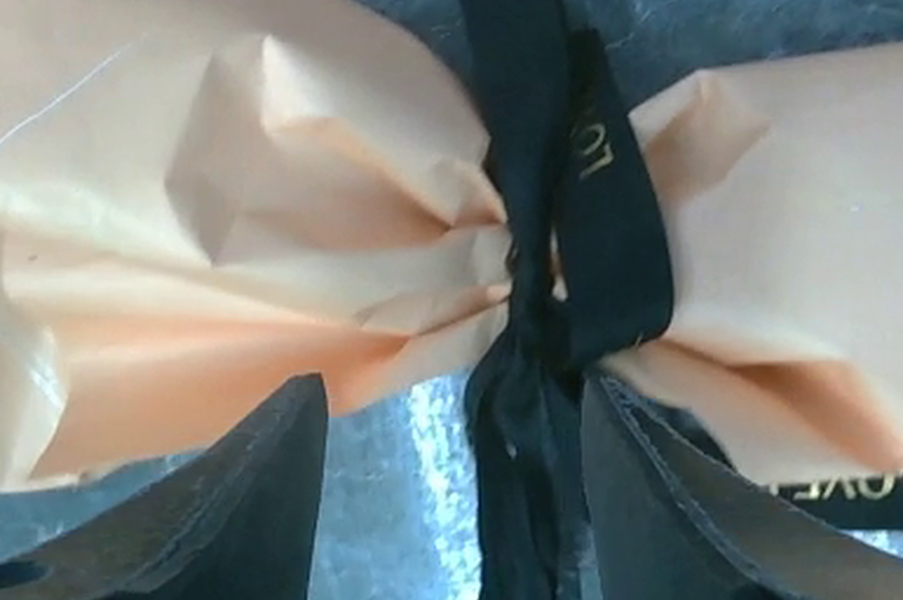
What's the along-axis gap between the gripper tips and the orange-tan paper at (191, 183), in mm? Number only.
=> 70
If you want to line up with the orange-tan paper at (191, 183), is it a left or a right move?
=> left
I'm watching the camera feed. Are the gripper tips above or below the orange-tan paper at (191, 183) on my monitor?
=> Below
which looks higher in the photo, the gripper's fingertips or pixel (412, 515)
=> The gripper's fingertips
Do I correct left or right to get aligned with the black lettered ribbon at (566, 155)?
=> right
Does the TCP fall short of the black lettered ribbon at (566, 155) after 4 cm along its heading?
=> Yes
